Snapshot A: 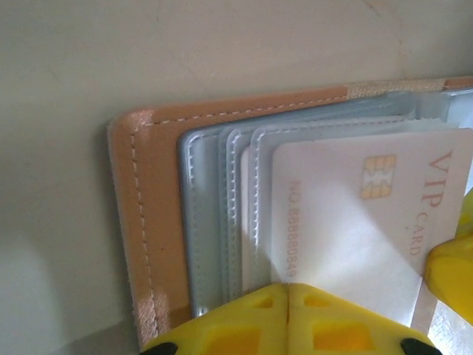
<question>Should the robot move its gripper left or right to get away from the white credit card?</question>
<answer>left</answer>
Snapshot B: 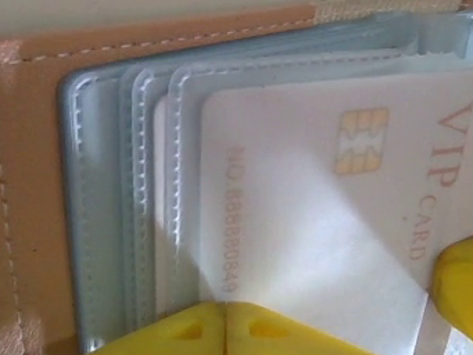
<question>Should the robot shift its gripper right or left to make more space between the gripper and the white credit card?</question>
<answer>left</answer>
